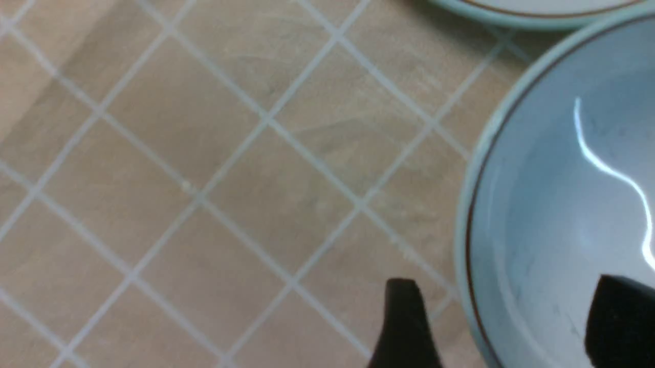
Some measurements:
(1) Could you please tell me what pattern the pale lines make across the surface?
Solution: The pale lines form a criss-cross grid, like the joints between tiles.
(2) Based on this photo, what's the distance between the bowl near <562, 204> and point <511, 231>, in cm? A rough figure will do. Write numbers in words.
Solution: Two centimetres
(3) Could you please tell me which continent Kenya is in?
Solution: Kenya is in Africa.
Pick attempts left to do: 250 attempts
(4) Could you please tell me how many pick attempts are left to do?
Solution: There are 250 pick attempts left to do.
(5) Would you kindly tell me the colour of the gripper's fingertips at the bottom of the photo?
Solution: The gripper's fingertips are black.
(6) Point <354, 245> closer than 8 centimetres to the lens?
Solution: No
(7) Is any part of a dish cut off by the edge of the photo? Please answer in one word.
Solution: Yes
